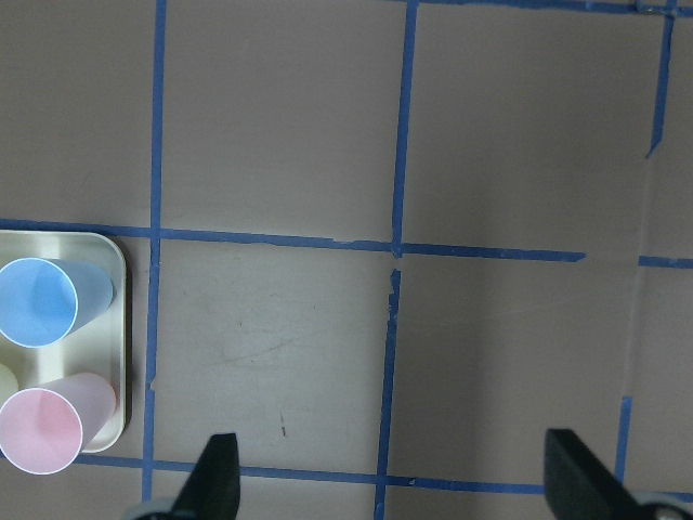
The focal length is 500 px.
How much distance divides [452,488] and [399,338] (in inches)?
6.45

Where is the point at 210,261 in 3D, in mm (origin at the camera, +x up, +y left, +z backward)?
(0, 138, -498)

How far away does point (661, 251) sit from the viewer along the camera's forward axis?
48.9 cm

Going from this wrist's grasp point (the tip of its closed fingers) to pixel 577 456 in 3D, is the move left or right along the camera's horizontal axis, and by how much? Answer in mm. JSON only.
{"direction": "right", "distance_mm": 45}

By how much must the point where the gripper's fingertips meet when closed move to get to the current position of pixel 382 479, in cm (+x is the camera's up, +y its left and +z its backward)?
(-16.4, -2.1, -35.1)

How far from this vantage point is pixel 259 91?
48.3 centimetres

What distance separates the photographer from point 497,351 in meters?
0.499

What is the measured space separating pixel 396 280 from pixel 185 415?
0.255m

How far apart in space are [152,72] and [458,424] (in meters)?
0.459

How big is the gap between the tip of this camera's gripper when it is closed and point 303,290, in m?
0.344

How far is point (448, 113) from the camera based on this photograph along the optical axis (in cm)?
48.2

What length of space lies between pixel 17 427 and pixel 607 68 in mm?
631

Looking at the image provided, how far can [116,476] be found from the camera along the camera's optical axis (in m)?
0.516

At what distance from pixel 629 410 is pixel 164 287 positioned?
0.481 metres

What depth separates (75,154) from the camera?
1.613ft

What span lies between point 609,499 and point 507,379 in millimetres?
409

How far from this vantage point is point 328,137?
19.12 inches

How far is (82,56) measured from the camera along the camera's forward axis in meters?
0.484

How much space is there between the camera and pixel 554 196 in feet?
1.595

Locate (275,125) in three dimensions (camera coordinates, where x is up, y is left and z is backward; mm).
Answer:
(132, 72, -486)

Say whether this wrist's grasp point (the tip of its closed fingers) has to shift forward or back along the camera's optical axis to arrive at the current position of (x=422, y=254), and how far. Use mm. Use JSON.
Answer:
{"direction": "forward", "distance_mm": 333}

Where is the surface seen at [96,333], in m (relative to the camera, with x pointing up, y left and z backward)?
(-0.071, 0.253, -0.503)
